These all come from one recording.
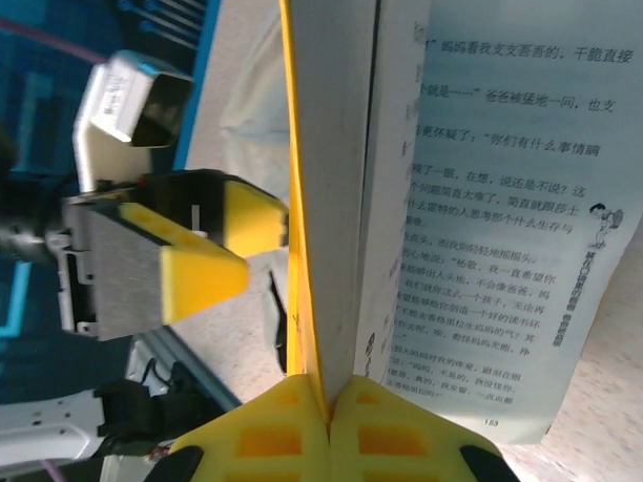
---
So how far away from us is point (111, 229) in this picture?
16.7 centimeters
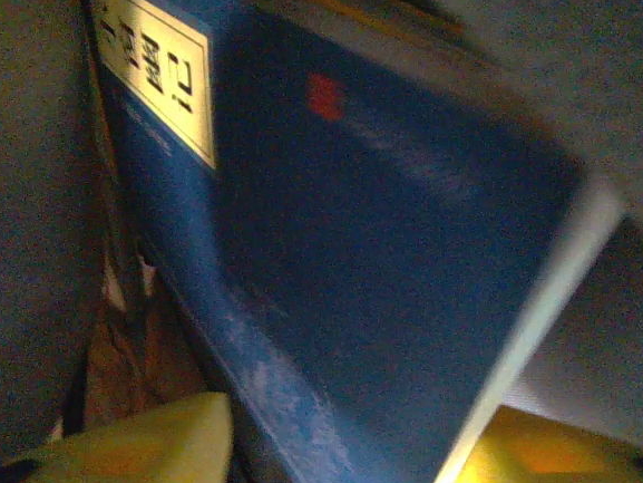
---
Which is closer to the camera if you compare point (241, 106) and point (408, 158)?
point (408, 158)
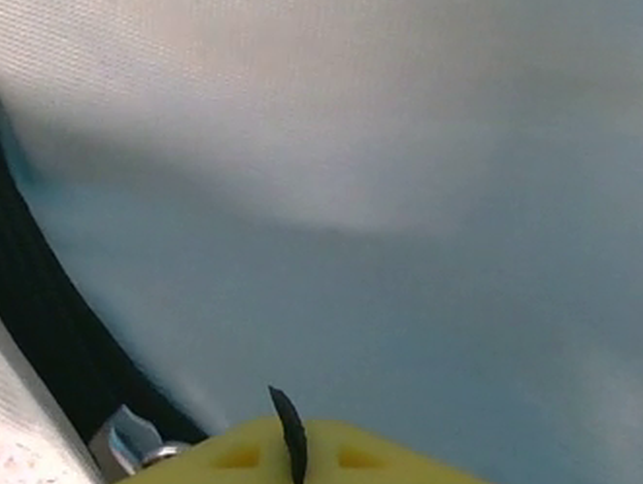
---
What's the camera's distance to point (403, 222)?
16.7 centimeters
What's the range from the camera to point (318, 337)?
17.7 centimeters
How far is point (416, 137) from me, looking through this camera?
16.0 centimeters
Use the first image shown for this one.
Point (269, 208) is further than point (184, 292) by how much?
10.6 centimeters
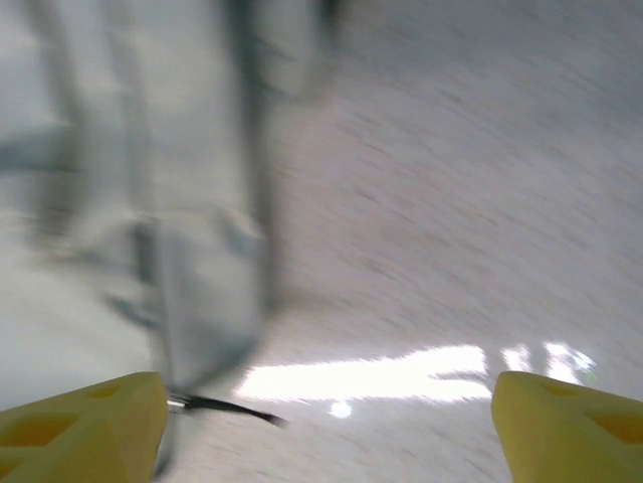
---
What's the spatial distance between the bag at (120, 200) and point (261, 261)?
7.6 centimeters
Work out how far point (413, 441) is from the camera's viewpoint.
21.5 centimeters
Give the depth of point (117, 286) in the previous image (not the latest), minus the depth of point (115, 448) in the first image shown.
-30.1 centimeters
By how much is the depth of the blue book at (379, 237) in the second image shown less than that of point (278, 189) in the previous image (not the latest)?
9.9 centimeters
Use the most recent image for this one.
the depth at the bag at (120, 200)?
19.0 centimeters
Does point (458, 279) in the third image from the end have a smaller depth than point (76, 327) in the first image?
yes
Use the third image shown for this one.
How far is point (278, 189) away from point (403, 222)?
2.8 centimeters
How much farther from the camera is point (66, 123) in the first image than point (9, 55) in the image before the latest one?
52.3 centimeters
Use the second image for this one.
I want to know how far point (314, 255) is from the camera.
8.8 centimeters
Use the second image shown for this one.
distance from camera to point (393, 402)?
8.1 centimeters
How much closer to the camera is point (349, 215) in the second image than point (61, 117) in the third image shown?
9.4 centimeters
